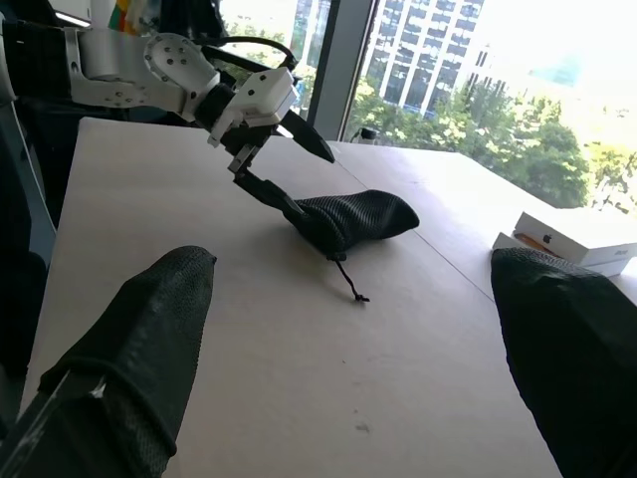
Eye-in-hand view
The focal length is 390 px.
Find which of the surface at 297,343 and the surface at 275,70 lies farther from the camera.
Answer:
surface at 275,70
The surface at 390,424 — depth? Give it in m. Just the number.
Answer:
0.245
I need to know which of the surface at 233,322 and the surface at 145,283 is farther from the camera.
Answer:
surface at 233,322
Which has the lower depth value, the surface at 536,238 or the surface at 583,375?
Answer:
surface at 583,375
